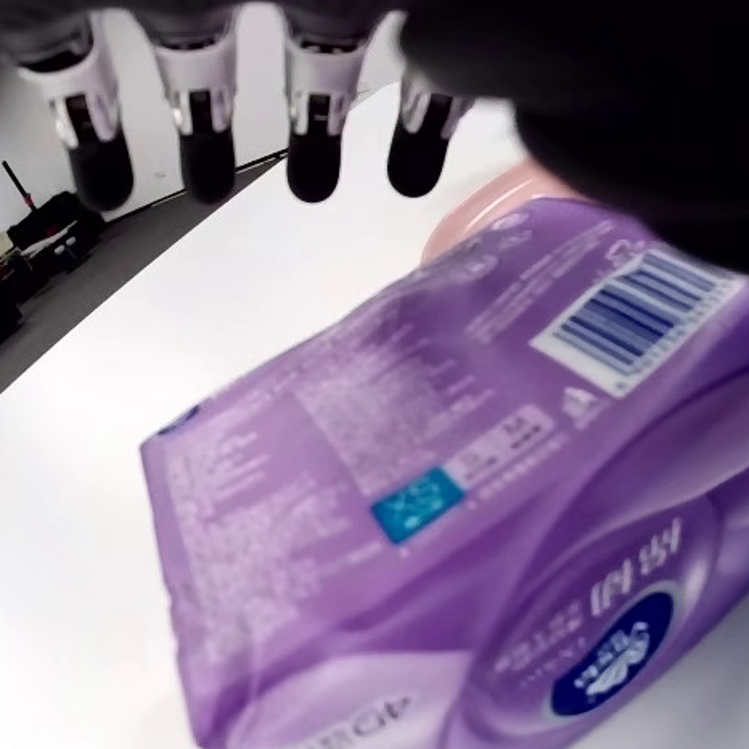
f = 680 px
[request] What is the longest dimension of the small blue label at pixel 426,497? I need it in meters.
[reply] Approximately 0.011 m
